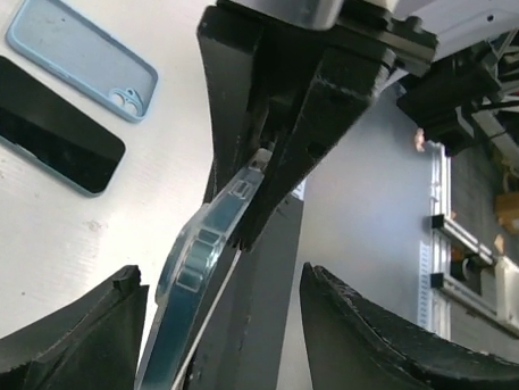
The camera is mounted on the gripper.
Turning the photo upside down by spinning it 180 degrees, on which side would the light blue case at [56, 36] appear, right or left?

right

Suppose the phone gets nudged to the left in the picture; would it end up more centred?

no

If this photo were printed across a two-page spread, which page would the light blue case at [56, 36] be on, right or left?

left

Cropping away the half of the image with the phone, which half would be kept, left or right?

right

